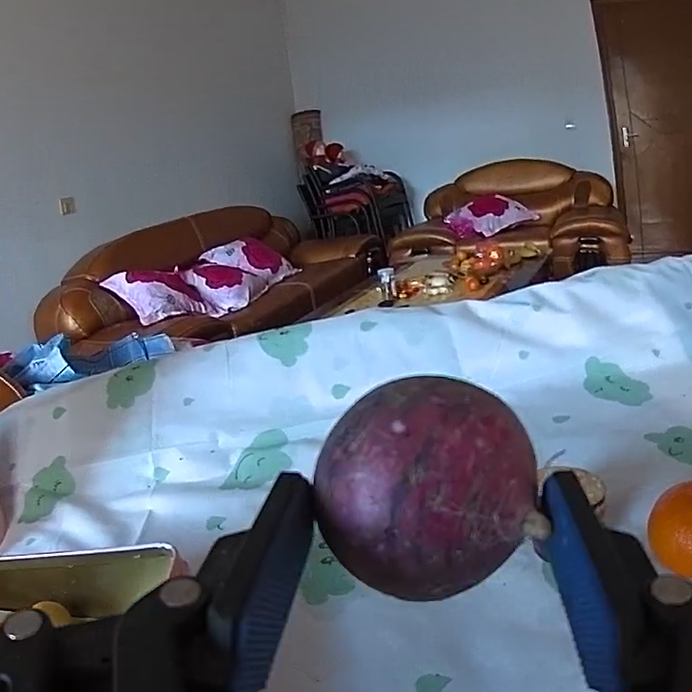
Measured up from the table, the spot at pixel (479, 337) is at 34 millimeters.
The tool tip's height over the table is 105 millimeters.
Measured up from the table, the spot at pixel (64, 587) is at 25 millimeters.
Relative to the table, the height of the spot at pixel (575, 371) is 0 millimeters.
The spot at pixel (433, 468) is 124 millimeters above the table.
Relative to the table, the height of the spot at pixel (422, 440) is 128 millimeters.
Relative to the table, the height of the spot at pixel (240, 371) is 43 millimeters.
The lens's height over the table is 181 millimeters.
